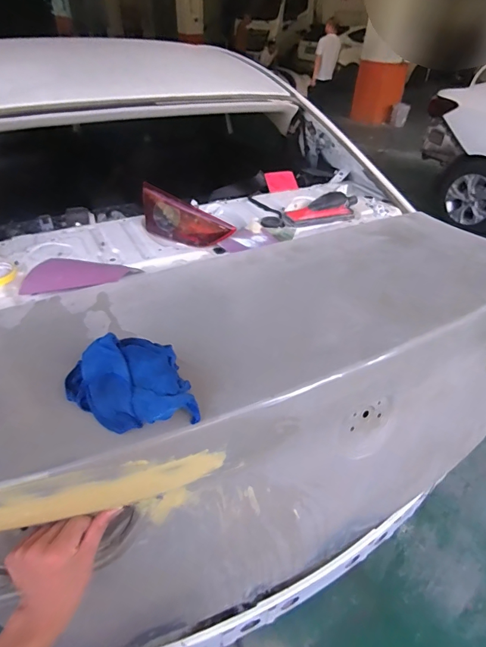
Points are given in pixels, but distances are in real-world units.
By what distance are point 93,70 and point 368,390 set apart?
160.0cm

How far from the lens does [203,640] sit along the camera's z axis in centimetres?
80.6

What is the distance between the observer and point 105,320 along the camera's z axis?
0.627m

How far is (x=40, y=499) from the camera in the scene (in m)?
0.425

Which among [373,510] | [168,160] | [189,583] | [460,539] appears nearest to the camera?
[189,583]

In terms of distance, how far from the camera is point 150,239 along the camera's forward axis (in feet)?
3.160

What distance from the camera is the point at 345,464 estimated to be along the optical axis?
1.951 feet

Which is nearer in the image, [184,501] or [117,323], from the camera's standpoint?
[184,501]

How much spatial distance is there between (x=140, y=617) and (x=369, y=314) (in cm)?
54.1

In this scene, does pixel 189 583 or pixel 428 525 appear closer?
pixel 189 583

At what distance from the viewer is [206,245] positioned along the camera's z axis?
0.932 metres

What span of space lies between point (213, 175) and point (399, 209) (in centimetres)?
135.7

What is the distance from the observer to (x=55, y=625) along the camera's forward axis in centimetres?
41.0

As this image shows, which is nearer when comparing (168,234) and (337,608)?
(168,234)

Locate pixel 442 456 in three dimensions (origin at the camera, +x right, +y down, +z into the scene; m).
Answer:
(0.373, 0.249, 0.715)

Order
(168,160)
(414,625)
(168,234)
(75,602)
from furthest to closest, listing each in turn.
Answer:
1. (168,160)
2. (414,625)
3. (168,234)
4. (75,602)

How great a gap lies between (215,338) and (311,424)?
0.180m

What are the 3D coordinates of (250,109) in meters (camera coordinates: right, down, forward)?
(0.025, -0.711, 1.268)

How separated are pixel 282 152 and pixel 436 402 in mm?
1471

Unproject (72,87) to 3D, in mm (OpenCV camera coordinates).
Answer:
(-628, -872, 1413)

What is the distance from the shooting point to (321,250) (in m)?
0.805

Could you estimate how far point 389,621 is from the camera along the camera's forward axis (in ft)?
3.950

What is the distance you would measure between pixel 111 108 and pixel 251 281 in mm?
760
